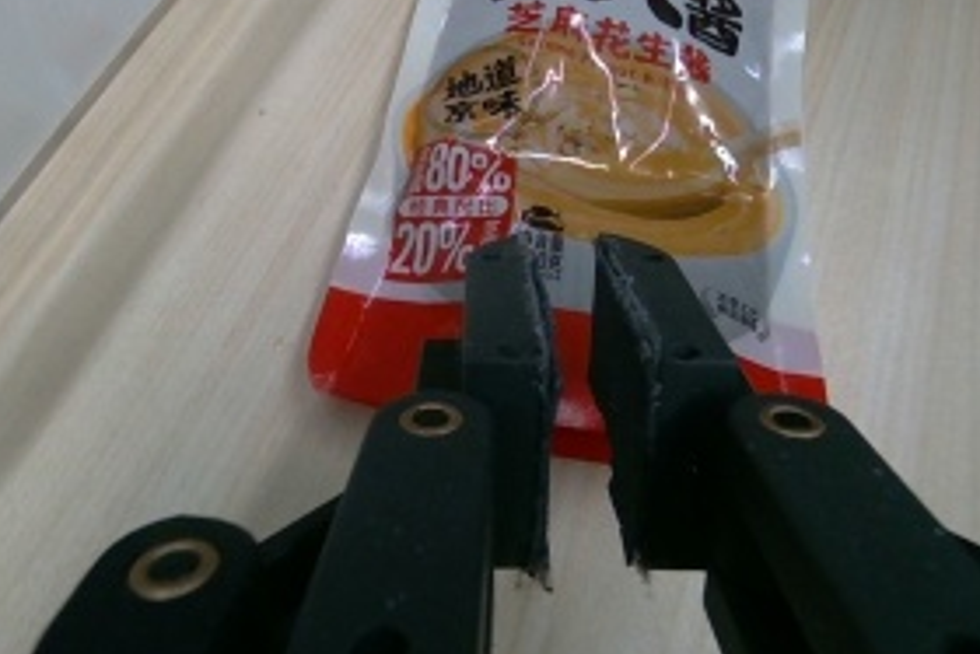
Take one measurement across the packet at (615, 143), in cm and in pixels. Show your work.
Actual size ≈ 9.1 cm
Endpoints: (395, 87), (802, 192)
Apparent size = √((802 - 395)² + (192 - 87)²) = 420 px
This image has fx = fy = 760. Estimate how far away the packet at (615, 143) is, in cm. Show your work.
Depth = focal length × actual size / apparent size = 760 × 9.1 / 420 = 16.5 cm
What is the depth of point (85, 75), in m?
0.150
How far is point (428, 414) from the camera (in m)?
0.073
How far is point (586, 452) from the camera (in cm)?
12.7
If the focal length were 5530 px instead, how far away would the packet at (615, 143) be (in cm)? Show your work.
Depth = focal length × actual size / apparent size = 5530 × 9.1 / 420 = 119.8 cm
